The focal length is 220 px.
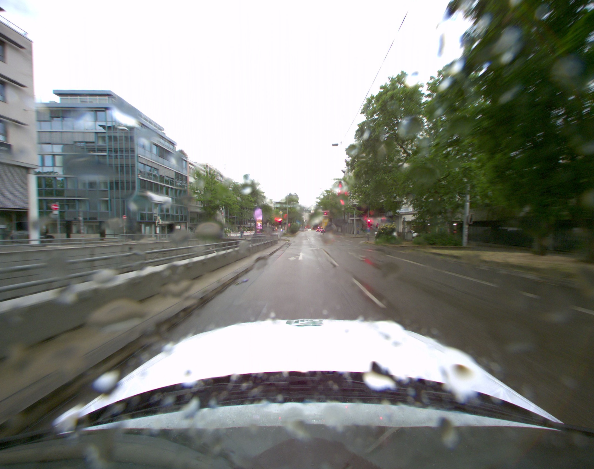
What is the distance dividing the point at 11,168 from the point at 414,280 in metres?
29.7

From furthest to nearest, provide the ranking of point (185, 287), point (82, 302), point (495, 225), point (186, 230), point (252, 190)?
point (252, 190), point (186, 230), point (495, 225), point (185, 287), point (82, 302)

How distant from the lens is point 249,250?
1361cm

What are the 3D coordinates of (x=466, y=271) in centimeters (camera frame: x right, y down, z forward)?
(662, 141, 866)

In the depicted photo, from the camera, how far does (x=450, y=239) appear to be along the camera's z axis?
21.2 m

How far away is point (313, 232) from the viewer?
59772mm

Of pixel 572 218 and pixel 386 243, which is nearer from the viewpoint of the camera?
pixel 572 218

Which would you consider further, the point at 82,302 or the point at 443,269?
the point at 443,269

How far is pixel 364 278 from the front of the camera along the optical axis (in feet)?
24.3

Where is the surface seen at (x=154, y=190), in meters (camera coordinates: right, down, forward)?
(-22.72, -6.97, 36.34)

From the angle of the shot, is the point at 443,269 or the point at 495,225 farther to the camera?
the point at 495,225

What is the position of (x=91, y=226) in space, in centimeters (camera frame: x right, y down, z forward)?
(-3094, -122, 3447)

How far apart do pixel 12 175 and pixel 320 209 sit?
171ft

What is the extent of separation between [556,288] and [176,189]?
4767 cm

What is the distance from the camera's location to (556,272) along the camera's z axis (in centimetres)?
704

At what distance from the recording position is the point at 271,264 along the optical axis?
10.8 metres

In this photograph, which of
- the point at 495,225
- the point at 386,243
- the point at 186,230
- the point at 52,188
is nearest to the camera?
the point at 386,243

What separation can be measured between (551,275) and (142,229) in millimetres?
41586

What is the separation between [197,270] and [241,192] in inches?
2242

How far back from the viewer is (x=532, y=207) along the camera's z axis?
9.32 metres

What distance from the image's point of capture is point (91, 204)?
34.9m

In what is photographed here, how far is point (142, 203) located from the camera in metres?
37.0

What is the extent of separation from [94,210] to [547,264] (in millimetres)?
48912
